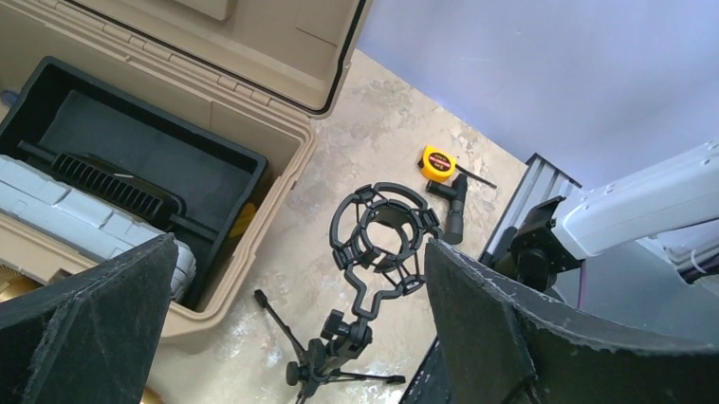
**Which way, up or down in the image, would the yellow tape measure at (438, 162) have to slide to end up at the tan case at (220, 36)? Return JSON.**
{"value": "up"}

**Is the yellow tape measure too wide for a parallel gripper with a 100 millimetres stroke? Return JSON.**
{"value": false}

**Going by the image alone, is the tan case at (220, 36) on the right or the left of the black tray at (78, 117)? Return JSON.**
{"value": "right"}

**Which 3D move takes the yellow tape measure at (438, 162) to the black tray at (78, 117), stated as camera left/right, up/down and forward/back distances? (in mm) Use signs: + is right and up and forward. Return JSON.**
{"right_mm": -485, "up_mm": 47, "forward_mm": -179}

